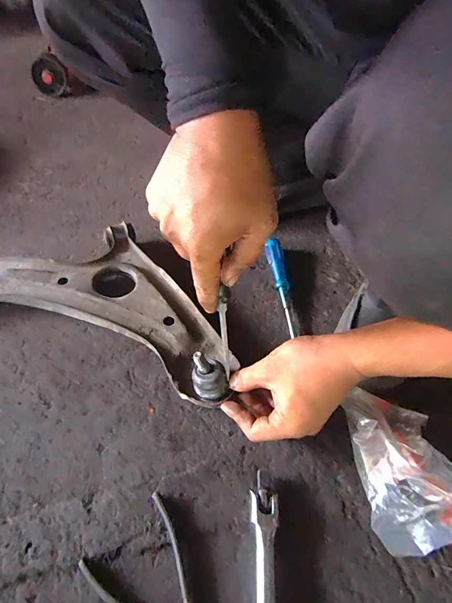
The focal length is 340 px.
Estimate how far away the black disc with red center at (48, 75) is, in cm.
105.6
